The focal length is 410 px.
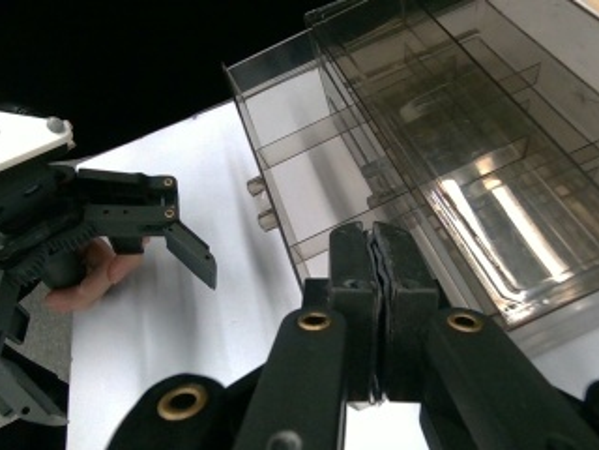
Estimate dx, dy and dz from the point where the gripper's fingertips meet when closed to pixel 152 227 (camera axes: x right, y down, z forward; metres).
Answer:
(-0.102, -0.005, 0.133)

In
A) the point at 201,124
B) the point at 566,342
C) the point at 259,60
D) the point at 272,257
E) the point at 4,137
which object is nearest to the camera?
the point at 4,137

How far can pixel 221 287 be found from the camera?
30.7 centimetres

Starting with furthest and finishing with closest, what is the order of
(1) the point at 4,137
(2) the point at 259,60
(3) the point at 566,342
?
(2) the point at 259,60 → (3) the point at 566,342 → (1) the point at 4,137

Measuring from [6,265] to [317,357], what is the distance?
21.7 centimetres

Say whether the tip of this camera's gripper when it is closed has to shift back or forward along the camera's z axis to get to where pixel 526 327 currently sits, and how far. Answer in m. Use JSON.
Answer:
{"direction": "forward", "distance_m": 0.035}

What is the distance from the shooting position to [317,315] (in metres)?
0.07

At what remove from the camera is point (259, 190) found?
0.757ft

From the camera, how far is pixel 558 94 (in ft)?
0.84

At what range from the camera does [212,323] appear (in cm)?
29.5

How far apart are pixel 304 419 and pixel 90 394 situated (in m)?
0.30

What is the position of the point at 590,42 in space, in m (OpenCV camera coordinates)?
(0.168, -0.105, 0.223)

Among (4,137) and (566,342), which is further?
(566,342)

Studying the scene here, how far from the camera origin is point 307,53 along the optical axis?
286 millimetres

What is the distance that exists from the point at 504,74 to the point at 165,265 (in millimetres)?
300

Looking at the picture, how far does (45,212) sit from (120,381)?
133 millimetres

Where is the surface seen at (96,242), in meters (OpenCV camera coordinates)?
(-0.143, 0.013, 0.296)

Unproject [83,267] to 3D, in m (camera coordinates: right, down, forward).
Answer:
(-0.148, 0.029, 0.288)

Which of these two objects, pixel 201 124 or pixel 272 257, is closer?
pixel 272 257

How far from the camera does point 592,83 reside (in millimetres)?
230

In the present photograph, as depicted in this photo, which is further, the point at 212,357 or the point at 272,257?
the point at 272,257

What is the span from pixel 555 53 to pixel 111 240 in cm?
30.7

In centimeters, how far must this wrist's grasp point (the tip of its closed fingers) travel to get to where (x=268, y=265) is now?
19.9

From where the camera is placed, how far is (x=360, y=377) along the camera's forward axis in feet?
0.26

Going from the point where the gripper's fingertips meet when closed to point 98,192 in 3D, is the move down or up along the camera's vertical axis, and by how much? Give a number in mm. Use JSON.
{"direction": "up", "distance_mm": 26}

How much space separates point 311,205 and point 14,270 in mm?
192

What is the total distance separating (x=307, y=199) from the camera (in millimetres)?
326
